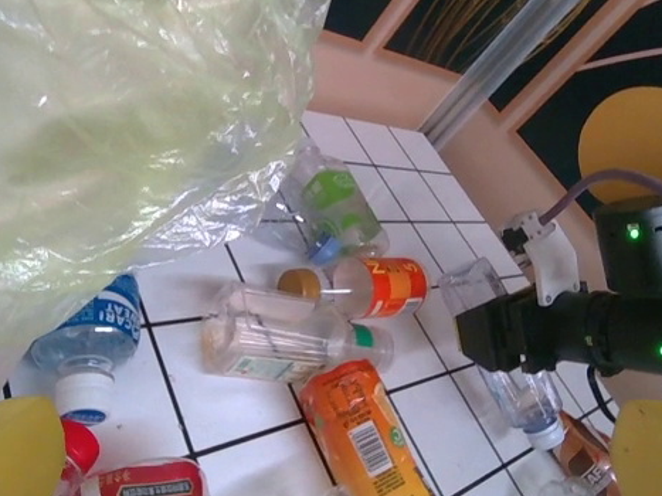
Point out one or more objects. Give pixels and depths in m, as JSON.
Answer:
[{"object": "orange bottle", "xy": [367, 444], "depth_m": 0.392}]

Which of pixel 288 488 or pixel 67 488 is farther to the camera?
pixel 288 488

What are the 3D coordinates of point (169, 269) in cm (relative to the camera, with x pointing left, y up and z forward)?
(13.2, -1.8, 46.0)

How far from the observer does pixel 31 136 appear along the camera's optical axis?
97 mm

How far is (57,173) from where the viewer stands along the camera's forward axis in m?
0.11

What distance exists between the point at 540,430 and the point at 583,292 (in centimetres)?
17.6

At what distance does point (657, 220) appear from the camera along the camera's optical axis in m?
0.36

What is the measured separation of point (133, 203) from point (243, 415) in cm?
32.3

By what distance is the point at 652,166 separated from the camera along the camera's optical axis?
76.4 centimetres

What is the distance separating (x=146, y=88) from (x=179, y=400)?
1.059ft

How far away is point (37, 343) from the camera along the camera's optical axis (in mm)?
322

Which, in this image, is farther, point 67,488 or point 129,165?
point 67,488

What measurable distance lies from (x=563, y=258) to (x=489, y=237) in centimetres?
38.6

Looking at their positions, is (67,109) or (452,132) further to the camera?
(452,132)

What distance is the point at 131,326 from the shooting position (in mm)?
343

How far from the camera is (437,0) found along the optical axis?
736mm

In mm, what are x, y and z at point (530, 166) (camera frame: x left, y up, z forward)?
(-317, 129, 882)

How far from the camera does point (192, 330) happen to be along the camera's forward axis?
435 millimetres
